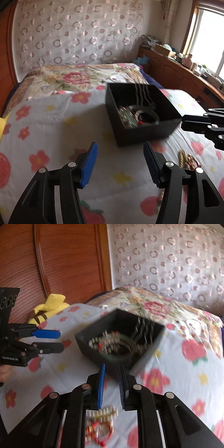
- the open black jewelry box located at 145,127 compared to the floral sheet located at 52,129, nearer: The open black jewelry box
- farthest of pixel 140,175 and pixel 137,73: Pixel 137,73
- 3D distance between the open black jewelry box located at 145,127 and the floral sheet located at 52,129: 173 millimetres
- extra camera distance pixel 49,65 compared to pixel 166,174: 949 millimetres
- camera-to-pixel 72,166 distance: 71 millimetres
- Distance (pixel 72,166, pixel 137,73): 1204 millimetres
